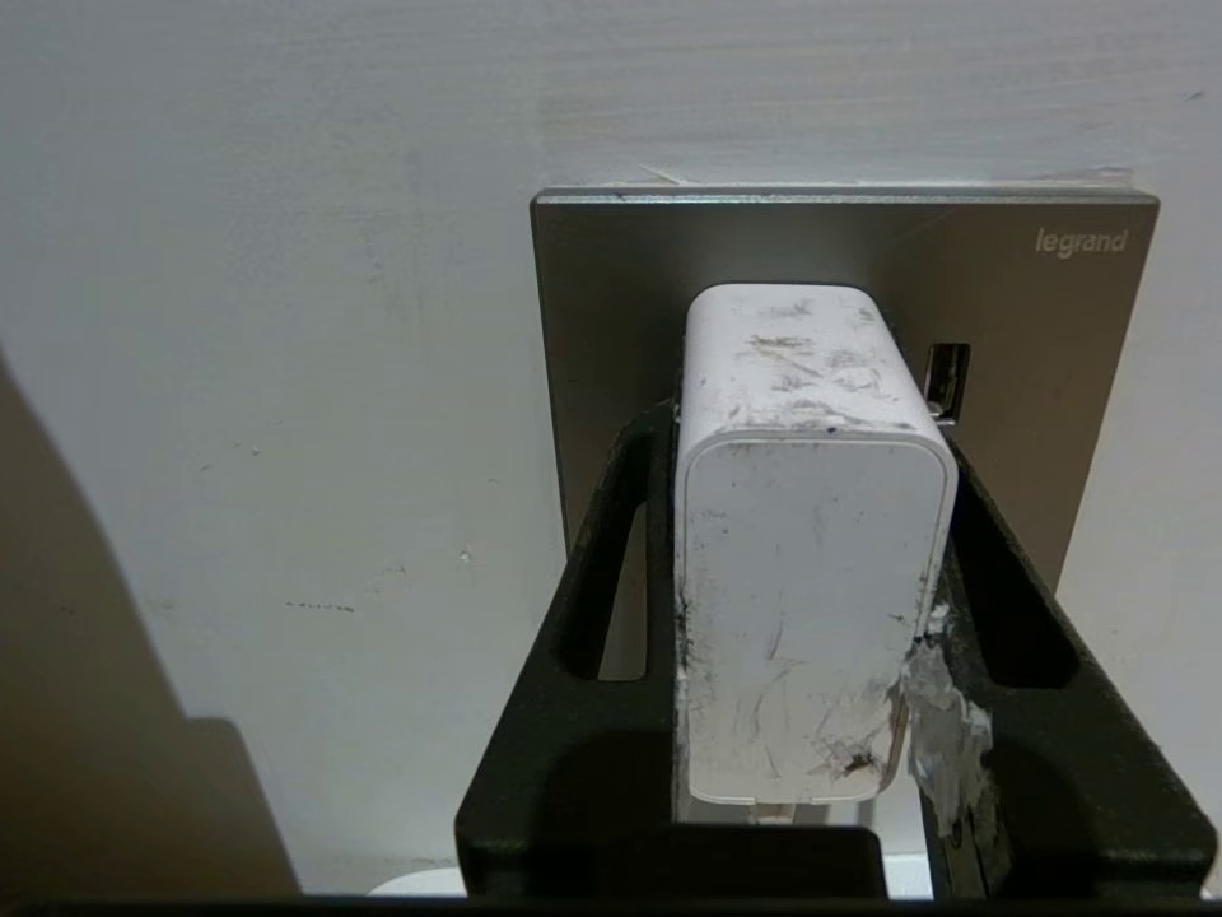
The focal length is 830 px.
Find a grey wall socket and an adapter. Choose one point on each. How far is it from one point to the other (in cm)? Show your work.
Grey wall socket: at (1040, 333), depth ≈ 12.4 cm
Adapter: at (814, 613), depth ≈ 9.8 cm
Offset across the image ≈ 5.3 cm
Depth offset = 12.4 - 9.8 = 2.6 cm
Distance = sqrt(offset across the image^2 + depth offset^2) = sqrt(5.3^2 + 2.6^2) = 5.9 cm
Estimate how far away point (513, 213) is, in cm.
12.3
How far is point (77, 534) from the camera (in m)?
0.151
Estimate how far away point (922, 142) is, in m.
0.119
